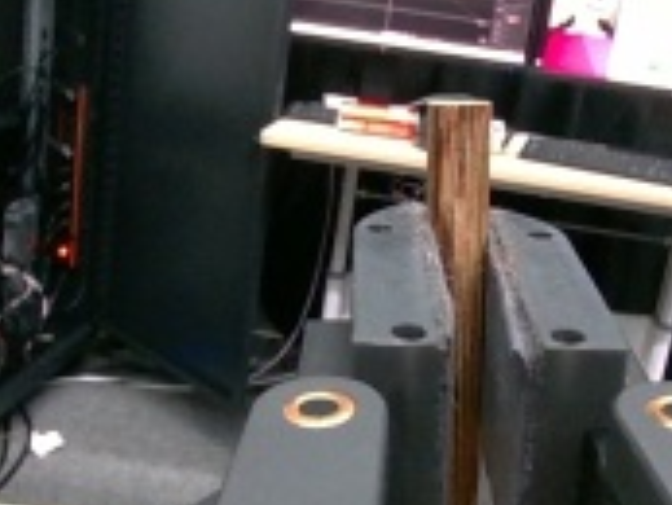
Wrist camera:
In camera coordinates, point column 126, row 332 has a depth of 2.1m.
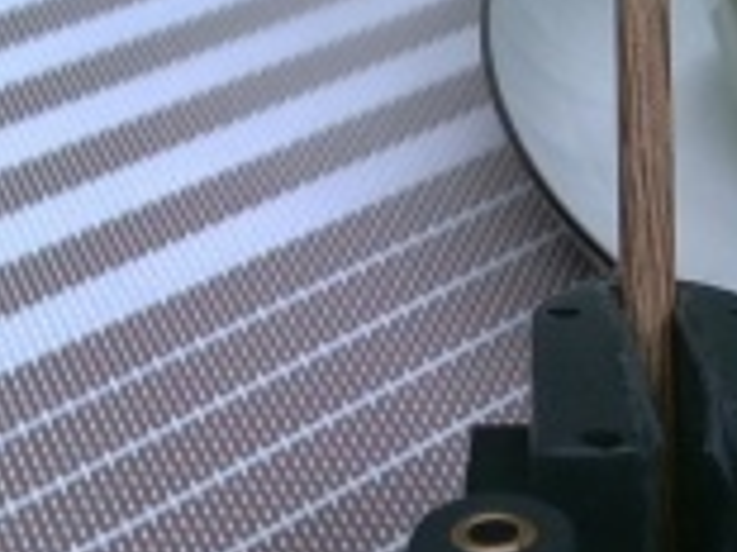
In camera coordinates, point column 501, row 164 has a depth of 0.2m.
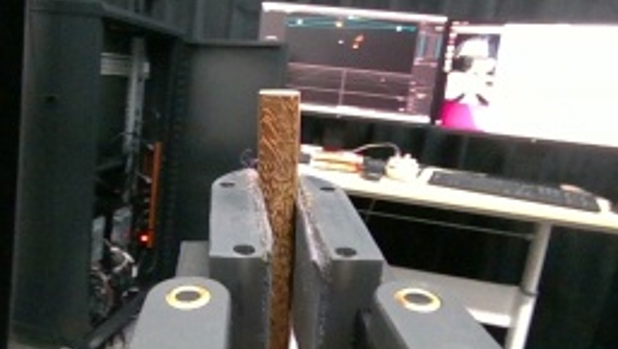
In camera coordinates, point column 359, row 97 has a depth of 1.8m.
